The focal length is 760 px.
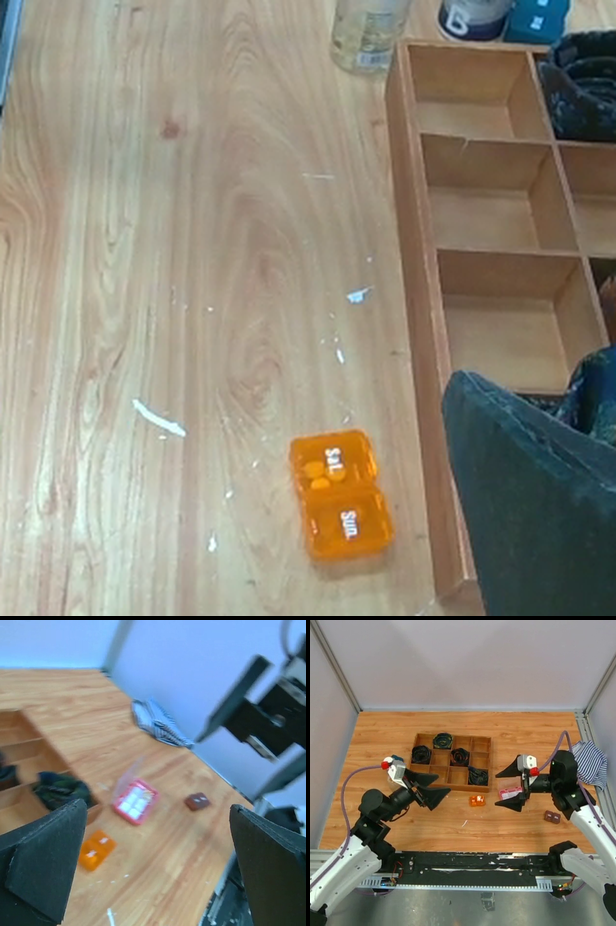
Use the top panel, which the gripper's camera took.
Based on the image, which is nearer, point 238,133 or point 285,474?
point 285,474

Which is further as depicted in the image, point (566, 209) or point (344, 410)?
point (566, 209)

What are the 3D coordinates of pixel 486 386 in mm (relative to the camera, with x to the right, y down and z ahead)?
(31, 14, 135)

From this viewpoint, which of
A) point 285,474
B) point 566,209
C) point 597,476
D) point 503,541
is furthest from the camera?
point 566,209

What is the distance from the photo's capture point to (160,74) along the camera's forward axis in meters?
0.531

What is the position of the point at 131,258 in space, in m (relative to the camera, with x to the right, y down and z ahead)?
(-0.106, -0.030, 0.447)

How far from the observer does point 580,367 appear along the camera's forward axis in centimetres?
34.8

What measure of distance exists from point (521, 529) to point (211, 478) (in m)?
0.287

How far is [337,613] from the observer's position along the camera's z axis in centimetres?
35.7

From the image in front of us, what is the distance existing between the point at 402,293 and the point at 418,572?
160 millimetres

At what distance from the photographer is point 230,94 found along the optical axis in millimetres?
528

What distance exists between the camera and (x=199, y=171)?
1.601 ft

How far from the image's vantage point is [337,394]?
0.416 metres

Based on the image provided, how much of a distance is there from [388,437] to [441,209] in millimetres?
158

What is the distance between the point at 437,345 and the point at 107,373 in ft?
0.573

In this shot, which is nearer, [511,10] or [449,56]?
[449,56]

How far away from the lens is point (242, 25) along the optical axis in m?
0.567

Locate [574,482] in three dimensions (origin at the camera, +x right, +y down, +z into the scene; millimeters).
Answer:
(32, 21, 96)

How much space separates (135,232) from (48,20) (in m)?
0.213

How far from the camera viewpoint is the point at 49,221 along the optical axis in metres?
0.454

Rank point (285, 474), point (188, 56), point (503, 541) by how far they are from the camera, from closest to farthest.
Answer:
1. point (503, 541)
2. point (285, 474)
3. point (188, 56)

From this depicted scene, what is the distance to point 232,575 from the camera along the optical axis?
1.181 feet

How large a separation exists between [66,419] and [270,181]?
0.199m
